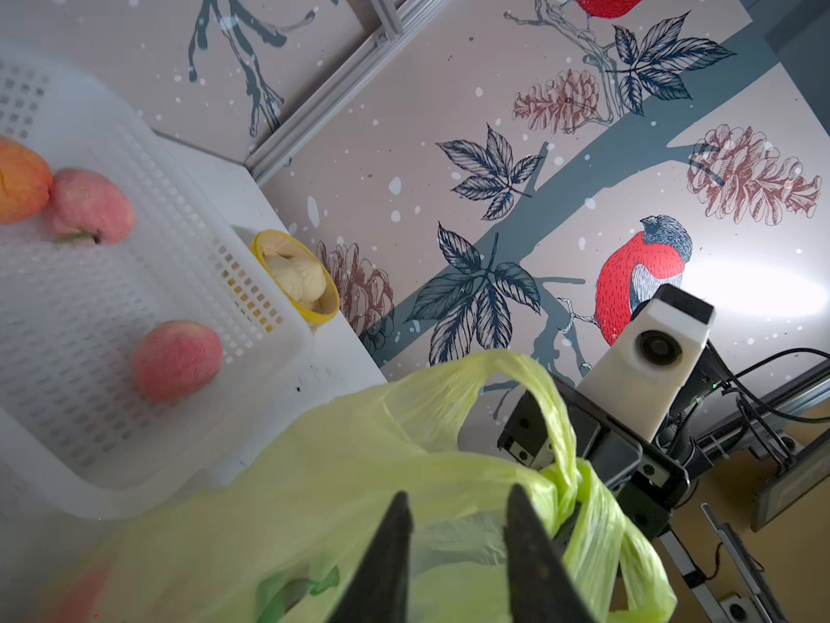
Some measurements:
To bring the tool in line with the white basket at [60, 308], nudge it left.
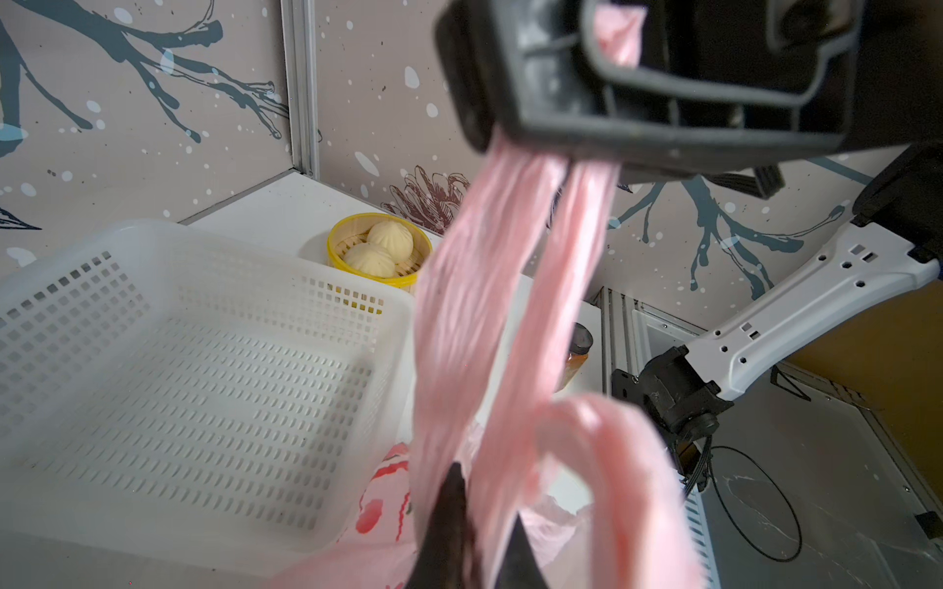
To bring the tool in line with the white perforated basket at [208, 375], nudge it left.
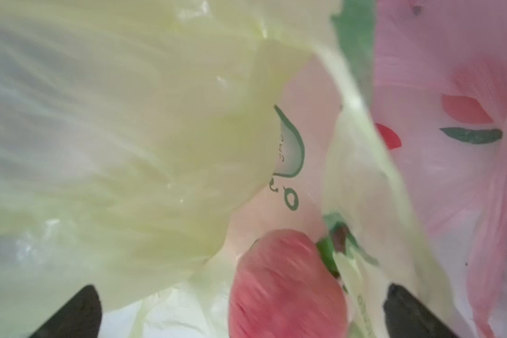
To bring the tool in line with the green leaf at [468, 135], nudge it right.
